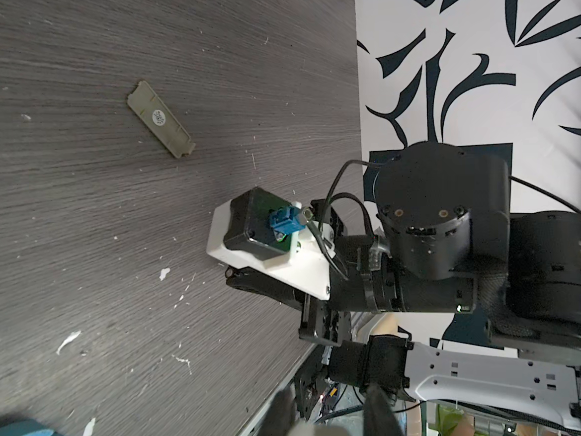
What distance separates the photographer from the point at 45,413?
0.715ft

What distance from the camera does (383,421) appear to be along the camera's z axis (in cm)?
7.6

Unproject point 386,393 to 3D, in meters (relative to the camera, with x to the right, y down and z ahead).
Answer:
(0.139, 0.233, 0.460)

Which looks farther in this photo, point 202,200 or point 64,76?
point 202,200

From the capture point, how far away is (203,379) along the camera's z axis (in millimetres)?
325

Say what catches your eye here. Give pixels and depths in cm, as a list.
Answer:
- beige battery lid [160,119]: 27.8 cm

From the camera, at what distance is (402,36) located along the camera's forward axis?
676mm

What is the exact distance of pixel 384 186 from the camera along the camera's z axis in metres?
0.177

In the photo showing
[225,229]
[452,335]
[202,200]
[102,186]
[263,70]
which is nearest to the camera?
[225,229]

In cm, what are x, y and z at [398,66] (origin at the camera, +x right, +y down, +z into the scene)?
(23.4, -30.2, 69.1)

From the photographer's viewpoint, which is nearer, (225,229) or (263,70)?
(225,229)

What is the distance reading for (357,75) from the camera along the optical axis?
2.194ft

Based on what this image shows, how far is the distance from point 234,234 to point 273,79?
0.920 feet

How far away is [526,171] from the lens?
606mm

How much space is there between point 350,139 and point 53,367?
0.547 meters

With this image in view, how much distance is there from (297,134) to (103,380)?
1.112 ft

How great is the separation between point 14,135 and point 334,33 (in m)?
0.501

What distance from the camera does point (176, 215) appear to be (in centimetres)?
29.5
